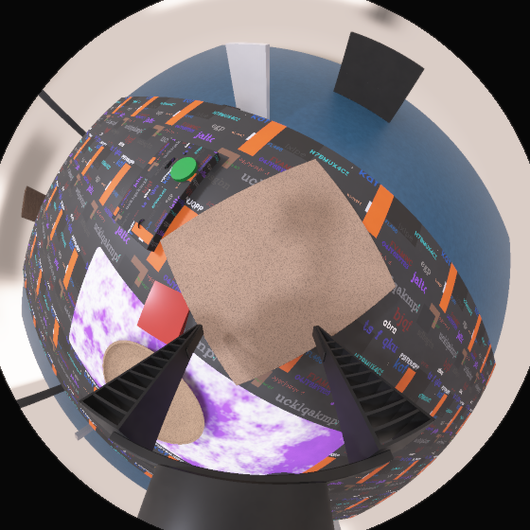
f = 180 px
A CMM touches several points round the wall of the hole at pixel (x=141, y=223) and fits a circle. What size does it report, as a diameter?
about 1.5 centimetres
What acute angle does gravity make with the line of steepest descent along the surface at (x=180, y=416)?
about 90°
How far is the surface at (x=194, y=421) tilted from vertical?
about 67°
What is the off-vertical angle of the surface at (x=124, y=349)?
about 65°
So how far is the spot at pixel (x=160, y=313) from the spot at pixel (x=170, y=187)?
about 16.9 centimetres
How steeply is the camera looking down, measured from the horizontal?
about 83°
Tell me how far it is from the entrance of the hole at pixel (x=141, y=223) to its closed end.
about 0.4 centimetres
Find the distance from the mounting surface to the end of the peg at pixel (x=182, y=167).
about 0.7 centimetres
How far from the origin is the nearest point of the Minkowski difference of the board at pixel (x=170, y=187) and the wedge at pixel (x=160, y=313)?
about 3.9 centimetres
